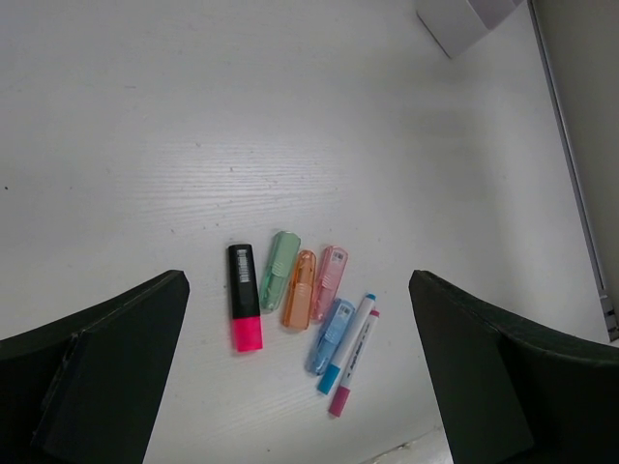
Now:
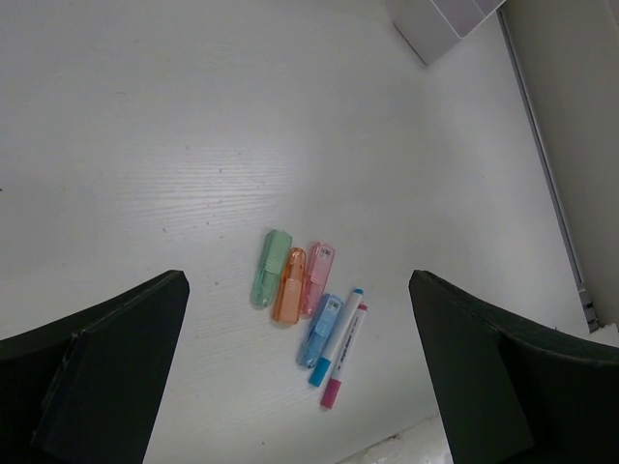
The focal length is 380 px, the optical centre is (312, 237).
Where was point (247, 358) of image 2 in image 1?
[254, 363]
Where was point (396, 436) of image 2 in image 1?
[404, 445]
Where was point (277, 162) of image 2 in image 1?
[290, 161]
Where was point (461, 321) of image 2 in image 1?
on the gripper
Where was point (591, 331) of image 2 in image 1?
[611, 339]
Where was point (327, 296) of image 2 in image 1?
[338, 301]
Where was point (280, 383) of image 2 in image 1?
[288, 390]
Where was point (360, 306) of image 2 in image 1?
[372, 312]
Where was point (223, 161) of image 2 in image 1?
[235, 160]
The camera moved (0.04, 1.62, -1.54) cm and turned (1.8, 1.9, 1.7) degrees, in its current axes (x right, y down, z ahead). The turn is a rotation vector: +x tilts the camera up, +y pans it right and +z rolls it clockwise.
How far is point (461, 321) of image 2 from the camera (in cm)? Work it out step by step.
In image 1: it moves with the camera, so can't triangulate
Estimated depth ~ 10.0 cm
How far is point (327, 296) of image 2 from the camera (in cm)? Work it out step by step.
In image 1: (338, 301)
Lens distortion: small
Corrected for the turn = (338, 301) rotated by (-1.8, -1.9, -1.7) degrees = (328, 313)
Shift in y = 313 - 296 = 17 px
Pixels from centre = 313 - 237 = 76 px
Depth = (focal length * move down - pixels from centre * move ahead) / shift = (380 * 1.62 - 76 * (-1.54)) / 17 = (615.6 - (-117.04)) / 17 = 732.64 / 17 = 43.1 cm
